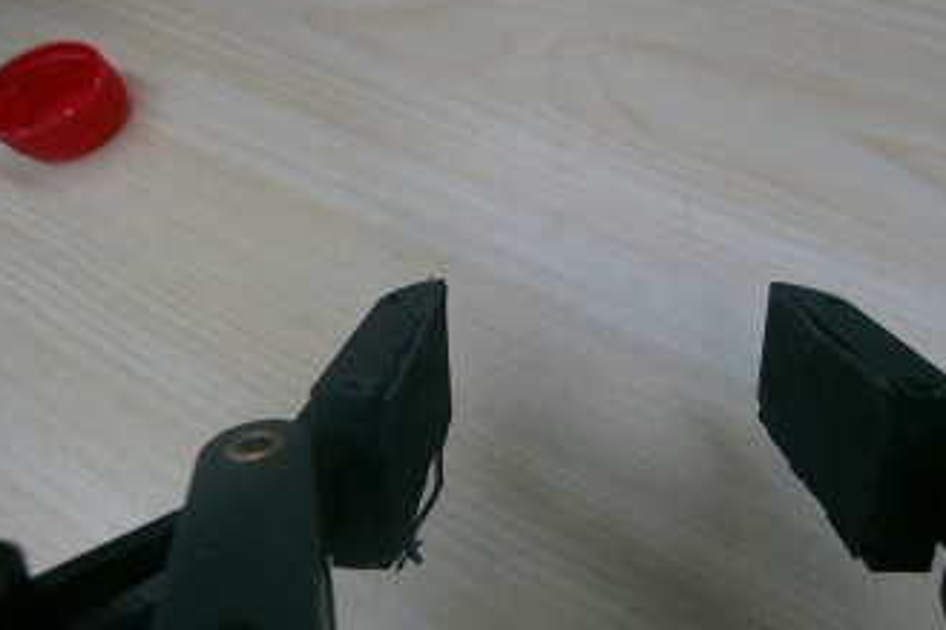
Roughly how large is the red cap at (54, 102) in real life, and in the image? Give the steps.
Actual size ≈ 3.3 cm
Endpoints: (9, 148), (103, 54)
Size in the image = √((103 - 9)² + (148 - 54)²) = 133 px
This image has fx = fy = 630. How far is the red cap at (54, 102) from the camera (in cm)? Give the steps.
Depth = focal length · actual size / size in the image = 630 · 3.3 / 133 = 15.6 cm
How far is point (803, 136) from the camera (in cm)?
15.0
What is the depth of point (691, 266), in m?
0.135
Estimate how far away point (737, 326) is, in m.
0.128
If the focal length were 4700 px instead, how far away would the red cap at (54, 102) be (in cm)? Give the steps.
Depth = focal length · actual size / size in the image = 4700 · 3.3 / 133 = 116.6 cm
